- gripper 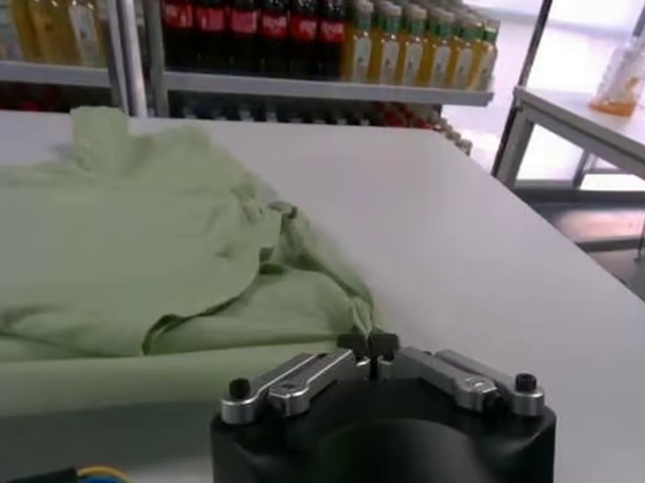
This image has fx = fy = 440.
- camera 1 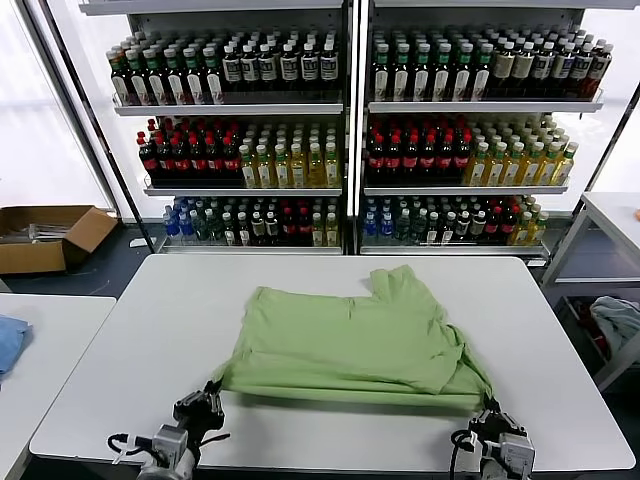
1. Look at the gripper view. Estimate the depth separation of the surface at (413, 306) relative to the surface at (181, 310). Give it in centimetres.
The surface at (413, 306) sits 6.0 cm further back.
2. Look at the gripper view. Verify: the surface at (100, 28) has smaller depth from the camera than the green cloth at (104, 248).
No
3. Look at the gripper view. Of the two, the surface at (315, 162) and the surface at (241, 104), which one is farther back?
The surface at (241, 104) is deeper.
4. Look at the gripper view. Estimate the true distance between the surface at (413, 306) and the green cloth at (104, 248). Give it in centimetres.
Roughly 22.3 cm in a straight line.
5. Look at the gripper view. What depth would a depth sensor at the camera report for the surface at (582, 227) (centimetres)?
The camera is 215.2 cm from the surface at (582, 227).
